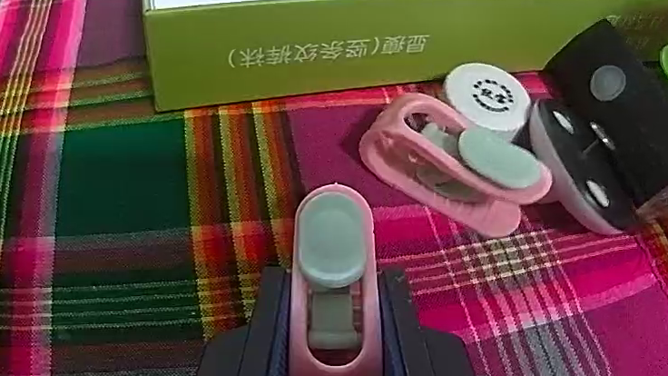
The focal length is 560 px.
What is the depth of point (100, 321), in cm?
11.8
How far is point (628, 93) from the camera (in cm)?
15.3
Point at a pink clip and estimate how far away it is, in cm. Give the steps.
Position in the image: (389, 147)
Opposite edges: (376, 118), (520, 209)
Apparent span = √((520 − 376)² + (209 − 118)²) = 170 px
Real span ≈ 4.7 cm
Depth = focal length × real span / apparent span = 560 × 4.7 / 170 = 15.5 cm
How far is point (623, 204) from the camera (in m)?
0.140
